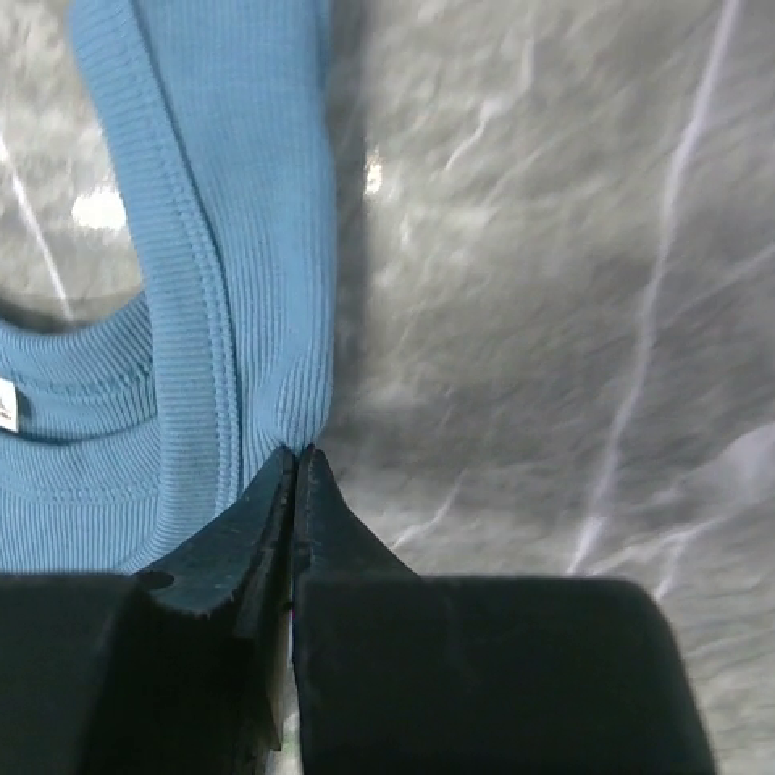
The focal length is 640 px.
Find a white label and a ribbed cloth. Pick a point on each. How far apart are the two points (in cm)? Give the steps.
White label: at (2, 399), depth ≈ 16.9 cm
Ribbed cloth: at (144, 431), depth ≈ 15.9 cm
Gap across the image ≈ 4.2 cm
Depth gap = 16.9 - 15.9 = 1.0 cm
Straight-line distance = sqrt(gap across the image^2 + depth gap^2) = sqrt(4.2^2 + 1.0^2) = 4.3 cm
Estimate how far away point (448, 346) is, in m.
0.141
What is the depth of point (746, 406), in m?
0.129
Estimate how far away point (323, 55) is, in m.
0.123
